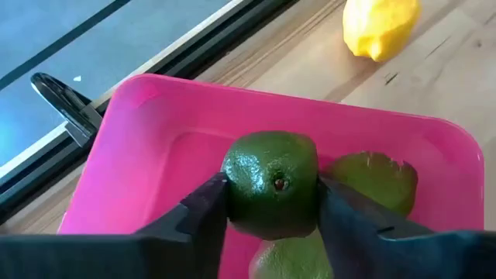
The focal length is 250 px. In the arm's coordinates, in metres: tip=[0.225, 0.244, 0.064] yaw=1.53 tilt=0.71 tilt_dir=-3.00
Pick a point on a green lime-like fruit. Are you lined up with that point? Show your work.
Green lime-like fruit: pixel (270, 182)
Where the gripper would land if lowered vertically: (272, 185)
Error right in the picture ≈ 0.001 m
Error up in the picture ≈ -0.003 m
Picture right, in the arm's axes = (cos(yaw), sin(yaw)) = (cos(1.53), sin(1.53)) = (0.041, 0.999)
Picture up, in the arm's axes = (-sin(yaw), cos(yaw)) = (-0.999, 0.041)
Move = error right · picture right + error up · picture up = 0.001 · (0.041, 0.999) + (-0.003) · (-0.999, 0.041) = (0.003, 0.001) m
New position = tip + move = (0.225, 0.244) + (0.003, 0.001) = (0.228, 0.245) m
Distance to move = √(0.003² + 0.001²) = 0.003 m
Lined up (within 0.02 m)? 0.003 < 0.02, so yes
